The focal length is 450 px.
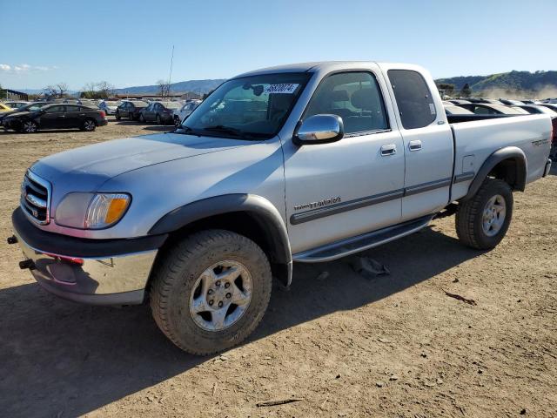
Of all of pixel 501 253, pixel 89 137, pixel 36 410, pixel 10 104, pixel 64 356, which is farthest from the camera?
pixel 10 104

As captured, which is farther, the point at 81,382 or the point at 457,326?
the point at 457,326

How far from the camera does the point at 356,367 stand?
294cm

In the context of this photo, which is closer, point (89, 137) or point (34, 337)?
point (34, 337)

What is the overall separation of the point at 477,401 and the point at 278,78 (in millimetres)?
2761

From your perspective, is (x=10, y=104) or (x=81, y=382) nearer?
(x=81, y=382)

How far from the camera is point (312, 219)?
3.37 metres

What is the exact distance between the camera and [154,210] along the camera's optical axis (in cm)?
260

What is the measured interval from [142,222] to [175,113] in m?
24.6

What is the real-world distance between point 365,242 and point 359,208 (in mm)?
338

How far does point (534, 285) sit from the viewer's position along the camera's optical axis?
4.20 metres

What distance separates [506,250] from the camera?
202 inches

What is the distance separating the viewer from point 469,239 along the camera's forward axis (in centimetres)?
493

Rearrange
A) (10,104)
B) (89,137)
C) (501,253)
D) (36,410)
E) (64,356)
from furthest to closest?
(10,104), (89,137), (501,253), (64,356), (36,410)

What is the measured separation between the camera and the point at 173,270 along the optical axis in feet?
8.89

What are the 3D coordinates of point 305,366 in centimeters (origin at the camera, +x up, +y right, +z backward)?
(-104, 18, -296)

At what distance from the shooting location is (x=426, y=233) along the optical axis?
5.77m

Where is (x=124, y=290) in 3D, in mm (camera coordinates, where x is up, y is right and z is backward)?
(-480, -906, -2637)

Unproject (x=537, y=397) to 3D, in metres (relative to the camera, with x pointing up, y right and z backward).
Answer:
(-1.12, 1.53, -2.65)

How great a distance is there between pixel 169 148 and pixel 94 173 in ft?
2.04

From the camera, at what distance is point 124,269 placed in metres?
2.58

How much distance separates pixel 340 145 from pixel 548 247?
3.29 meters

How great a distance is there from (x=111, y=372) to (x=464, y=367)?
90.3 inches
